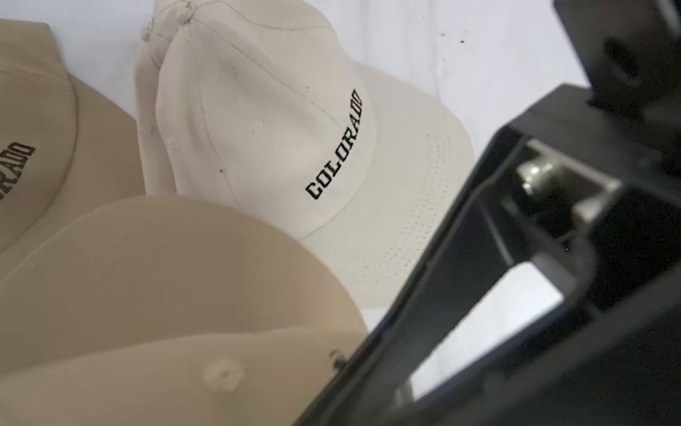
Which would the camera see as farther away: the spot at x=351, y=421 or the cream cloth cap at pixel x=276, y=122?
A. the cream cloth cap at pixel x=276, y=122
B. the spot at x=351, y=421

A

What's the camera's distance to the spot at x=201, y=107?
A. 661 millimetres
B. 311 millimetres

B

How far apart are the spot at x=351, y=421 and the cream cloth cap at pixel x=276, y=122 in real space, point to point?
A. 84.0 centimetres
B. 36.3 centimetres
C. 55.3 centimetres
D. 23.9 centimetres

D

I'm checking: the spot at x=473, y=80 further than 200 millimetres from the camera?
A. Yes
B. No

A

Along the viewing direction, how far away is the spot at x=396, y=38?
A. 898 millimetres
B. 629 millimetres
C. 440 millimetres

C

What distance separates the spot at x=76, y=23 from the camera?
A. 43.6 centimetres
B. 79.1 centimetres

A

